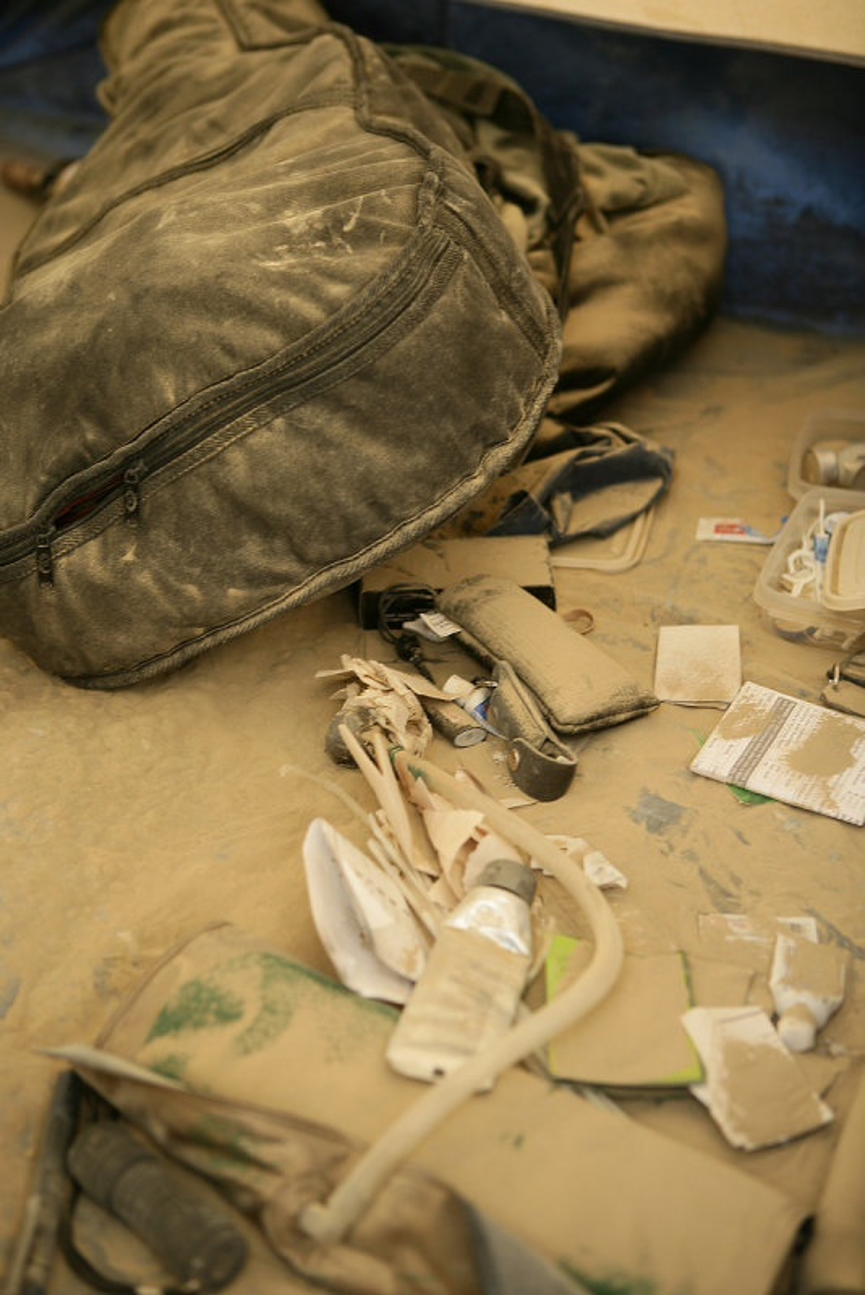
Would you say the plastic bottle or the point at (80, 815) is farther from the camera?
the point at (80, 815)

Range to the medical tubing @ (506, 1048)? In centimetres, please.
80.5 centimetres

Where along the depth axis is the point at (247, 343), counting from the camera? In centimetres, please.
104.1 centimetres

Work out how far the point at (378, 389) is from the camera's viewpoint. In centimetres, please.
105.9 centimetres

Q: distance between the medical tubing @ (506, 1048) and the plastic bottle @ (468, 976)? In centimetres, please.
7.8 centimetres

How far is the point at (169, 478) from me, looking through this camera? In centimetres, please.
105.4 centimetres

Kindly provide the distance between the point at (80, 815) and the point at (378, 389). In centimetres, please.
35.4 centimetres

